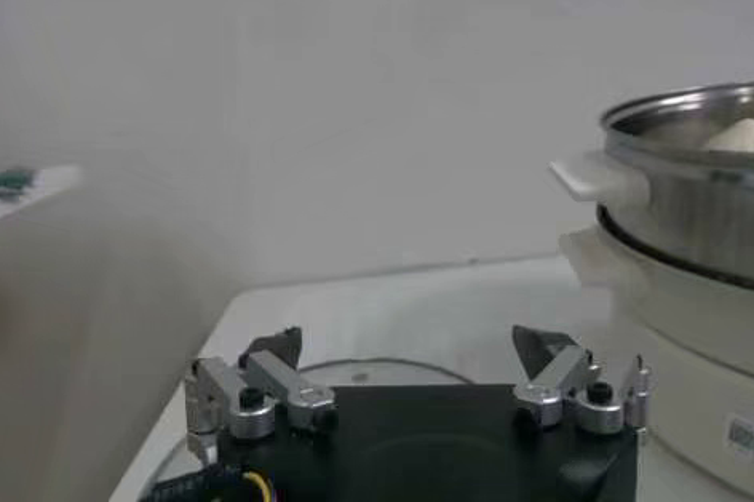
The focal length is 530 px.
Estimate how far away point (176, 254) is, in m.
0.716
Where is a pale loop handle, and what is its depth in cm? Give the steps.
Location: (598, 179)
Edge pixels: (559, 179), (647, 179)
Span in pixels = 647 - 559 = 88 px
Actual span ~ 5.3 cm
Depth = focal length * actual span / span in pixels = 530 * 5.3 / 88 = 31.9 cm
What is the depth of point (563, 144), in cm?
65.6
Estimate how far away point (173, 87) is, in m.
0.641
